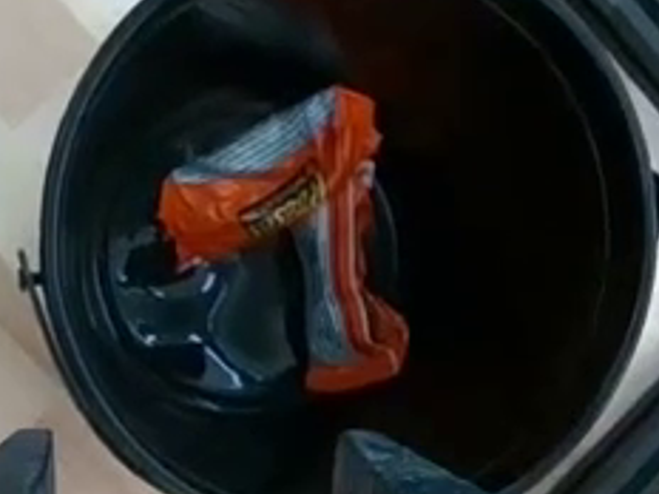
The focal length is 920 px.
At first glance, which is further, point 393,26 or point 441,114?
point 441,114

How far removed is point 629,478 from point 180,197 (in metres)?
0.192

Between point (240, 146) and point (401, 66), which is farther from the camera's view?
point (240, 146)

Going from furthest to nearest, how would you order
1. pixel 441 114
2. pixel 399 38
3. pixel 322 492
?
pixel 441 114 → pixel 399 38 → pixel 322 492

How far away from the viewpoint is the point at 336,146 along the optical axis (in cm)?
30.6

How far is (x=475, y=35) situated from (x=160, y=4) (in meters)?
0.091

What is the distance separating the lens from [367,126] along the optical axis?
0.310 metres

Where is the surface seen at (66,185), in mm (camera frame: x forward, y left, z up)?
(197, 57, 14)

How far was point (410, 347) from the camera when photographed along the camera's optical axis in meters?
0.315

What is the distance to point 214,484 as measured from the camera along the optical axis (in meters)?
0.217

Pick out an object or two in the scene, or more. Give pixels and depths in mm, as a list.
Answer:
- black cup (347, 220): 310 mm

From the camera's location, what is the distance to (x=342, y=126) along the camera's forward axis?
0.306 meters

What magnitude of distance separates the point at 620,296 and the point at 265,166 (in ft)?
0.378

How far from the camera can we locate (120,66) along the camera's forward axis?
0.209m

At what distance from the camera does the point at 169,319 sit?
31.0 centimetres

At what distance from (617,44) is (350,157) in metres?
0.123

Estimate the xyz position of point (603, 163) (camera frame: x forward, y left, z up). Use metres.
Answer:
(0.251, -0.066, 0.020)

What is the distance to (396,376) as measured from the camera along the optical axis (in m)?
0.306
